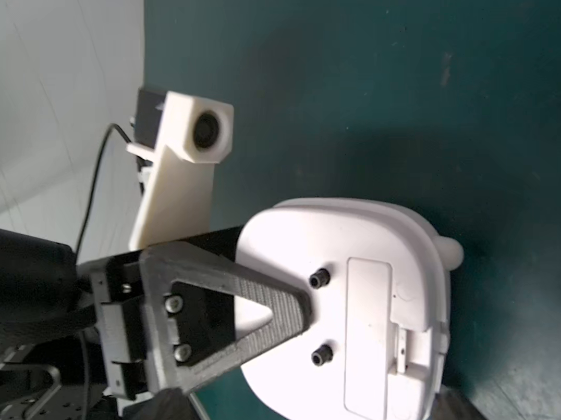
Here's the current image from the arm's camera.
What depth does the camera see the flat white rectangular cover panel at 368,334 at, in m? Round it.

0.13 m

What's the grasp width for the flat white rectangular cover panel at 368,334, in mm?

17 mm

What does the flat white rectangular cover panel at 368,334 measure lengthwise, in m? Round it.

0.06 m

